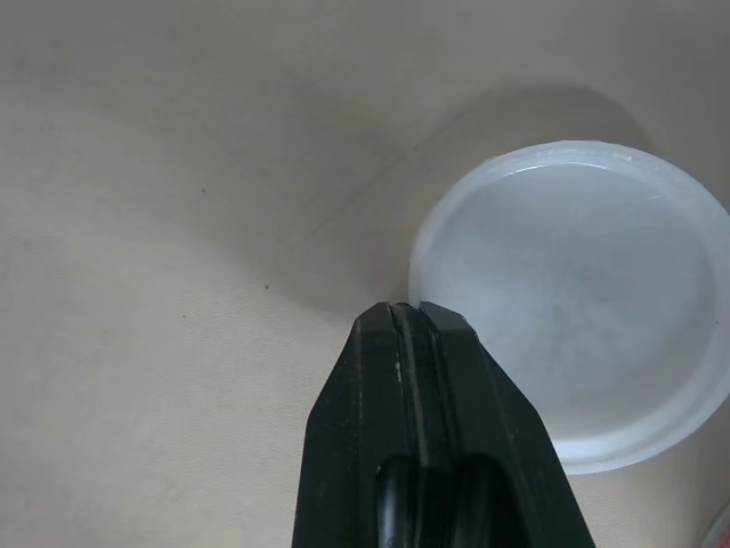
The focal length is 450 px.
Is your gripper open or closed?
My gripper is closed, with its fingers pressed together.
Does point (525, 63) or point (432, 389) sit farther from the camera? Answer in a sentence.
It would be point (525, 63).
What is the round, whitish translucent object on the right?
A shallow plastic lid or dish
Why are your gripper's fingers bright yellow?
The gripper's fingers aren't yellow; they are black.
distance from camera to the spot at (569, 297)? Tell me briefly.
Depth: 10.0 cm.
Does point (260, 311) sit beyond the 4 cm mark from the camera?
yes
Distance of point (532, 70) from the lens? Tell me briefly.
Approximately 10.1 cm.
